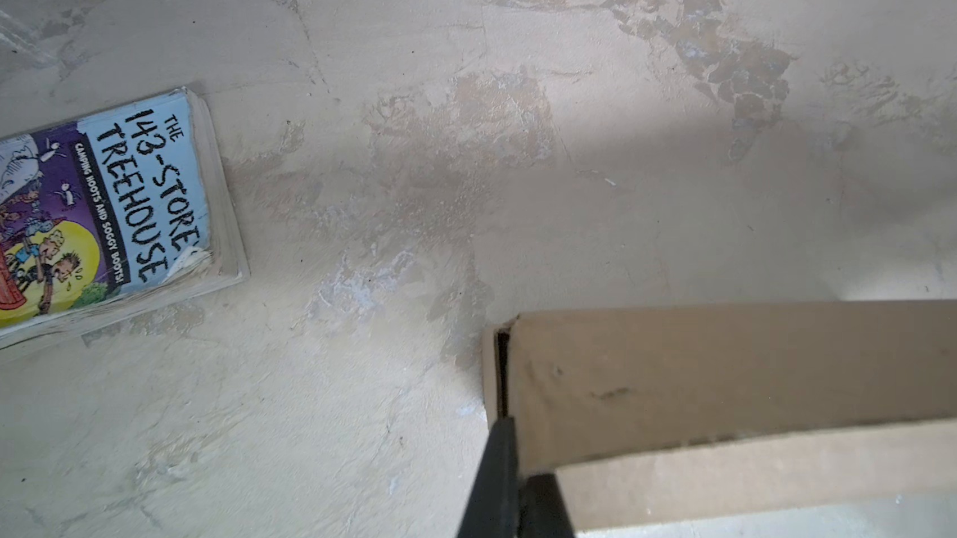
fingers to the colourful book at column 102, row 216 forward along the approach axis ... 15.1 centimeters.
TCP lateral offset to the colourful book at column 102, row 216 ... 25.0 centimeters to the left.
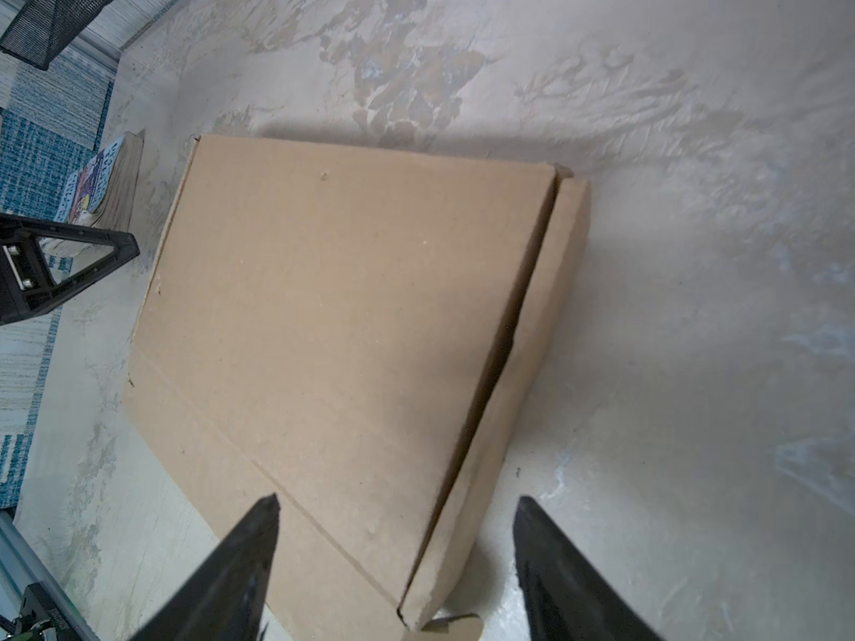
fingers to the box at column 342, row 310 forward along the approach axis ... 9.1 centimeters.
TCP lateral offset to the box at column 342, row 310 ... 2.3 centimeters to the left.
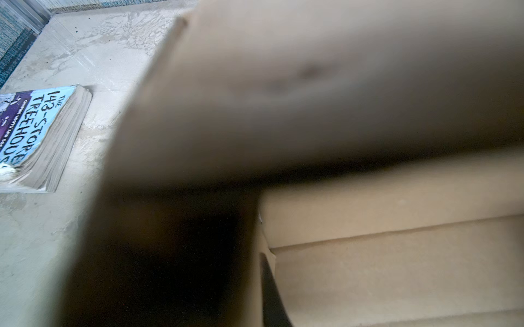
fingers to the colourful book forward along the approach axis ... 13.2 centimeters.
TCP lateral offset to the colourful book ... 23.4 centimeters to the left.
